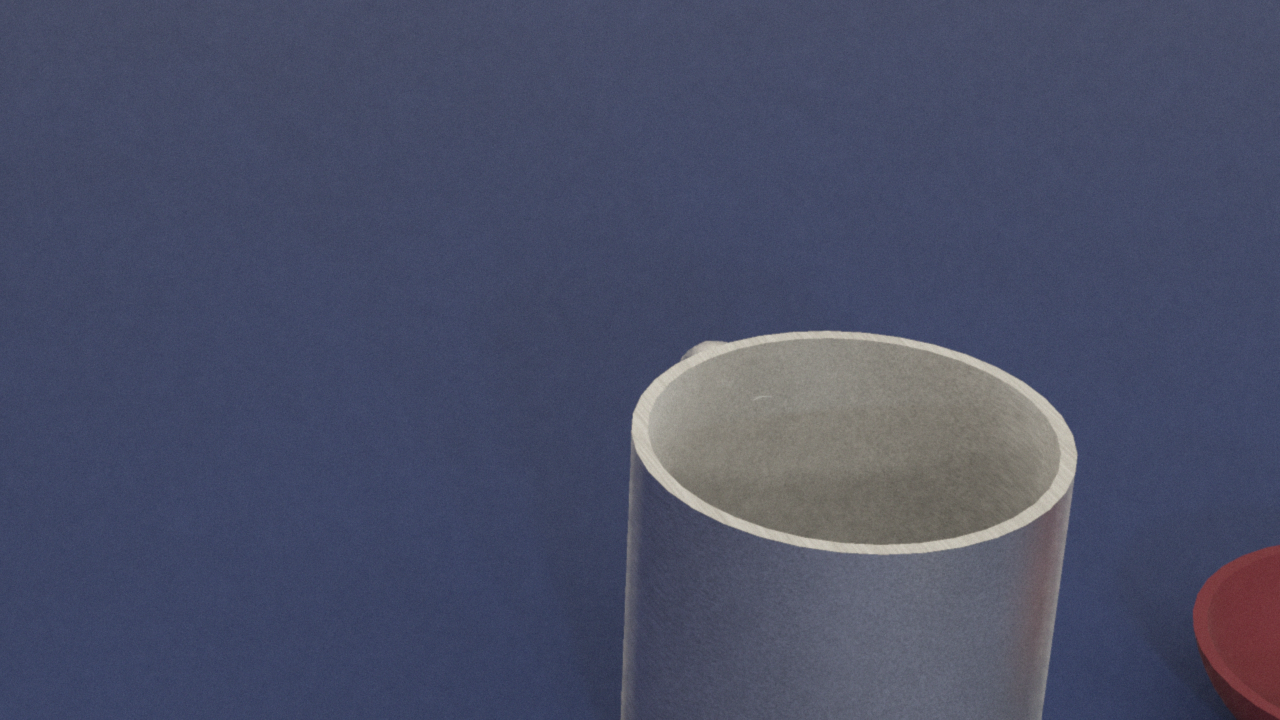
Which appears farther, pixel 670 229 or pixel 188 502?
pixel 670 229

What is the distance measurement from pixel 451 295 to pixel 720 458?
20.9 cm

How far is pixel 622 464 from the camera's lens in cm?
61.3

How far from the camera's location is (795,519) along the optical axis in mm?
514

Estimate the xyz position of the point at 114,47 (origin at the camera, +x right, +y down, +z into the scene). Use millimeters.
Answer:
(-182, -108, 850)

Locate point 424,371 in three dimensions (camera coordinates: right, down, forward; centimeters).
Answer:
(-5.7, 0.3, 65.2)

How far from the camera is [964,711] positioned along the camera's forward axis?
1.463ft

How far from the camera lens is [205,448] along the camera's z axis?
61.3cm

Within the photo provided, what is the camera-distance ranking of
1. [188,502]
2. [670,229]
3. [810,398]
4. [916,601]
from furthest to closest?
[670,229], [188,502], [810,398], [916,601]

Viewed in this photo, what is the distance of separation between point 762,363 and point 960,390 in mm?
40

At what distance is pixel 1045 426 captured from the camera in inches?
18.48

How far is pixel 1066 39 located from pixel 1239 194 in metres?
0.137

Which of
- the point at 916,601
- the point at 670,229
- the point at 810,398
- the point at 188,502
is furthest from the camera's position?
the point at 670,229

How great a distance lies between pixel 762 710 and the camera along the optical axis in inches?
17.46

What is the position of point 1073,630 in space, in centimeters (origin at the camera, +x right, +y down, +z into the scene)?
(9.8, 6.1, 55.5)

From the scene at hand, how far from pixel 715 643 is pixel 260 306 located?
27.5 cm

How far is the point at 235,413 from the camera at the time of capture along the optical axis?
2.063ft

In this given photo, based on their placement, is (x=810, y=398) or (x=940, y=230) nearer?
(x=810, y=398)

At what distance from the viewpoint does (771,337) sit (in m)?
0.493

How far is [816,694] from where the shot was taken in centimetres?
43.8

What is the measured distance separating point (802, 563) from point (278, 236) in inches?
13.07

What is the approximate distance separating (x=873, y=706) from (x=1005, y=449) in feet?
0.233
